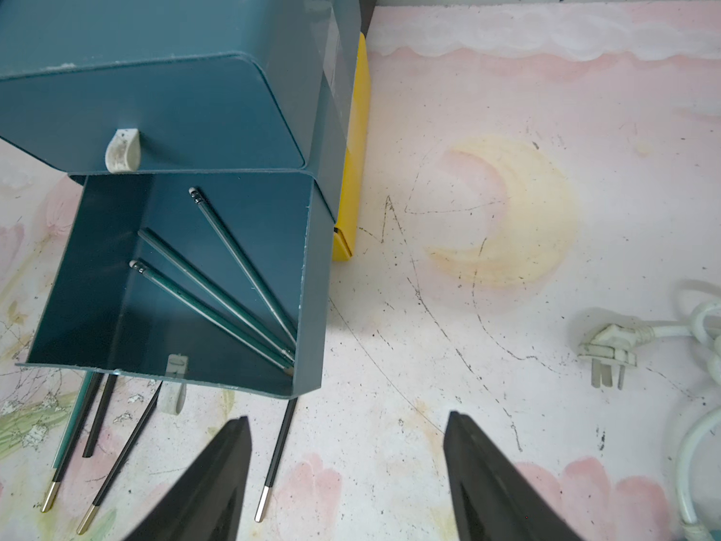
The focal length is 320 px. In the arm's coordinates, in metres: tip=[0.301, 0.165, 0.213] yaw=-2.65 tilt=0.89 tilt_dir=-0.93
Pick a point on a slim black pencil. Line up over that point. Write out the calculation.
Slim black pencil: pixel (273, 465)
Spot straight below the gripper: (388, 415)
Offset right in the image ≈ -0.100 m
Offset up in the image ≈ -0.038 m
Image right, in the arm's axes = (cos(yaw), sin(yaw)) = (cos(-2.65), sin(-2.65)) = (-0.882, -0.472)
Image up, in the arm's axes = (-sin(yaw), cos(yaw)) = (0.472, -0.882)
Move = offset right × image right + offset up × image up = -0.100 × (-0.882, -0.472) + (-0.038) × (0.472, -0.882) = (0.070, 0.081) m
Target = tip + move = (0.301, 0.165) + (0.070, 0.081) = (0.371, 0.246) m
Length of the move = √(0.070² + 0.081²) = 0.107 m
Lined up to begin with (within 0.02 m)? 0.107 ≥ 0.02, so no
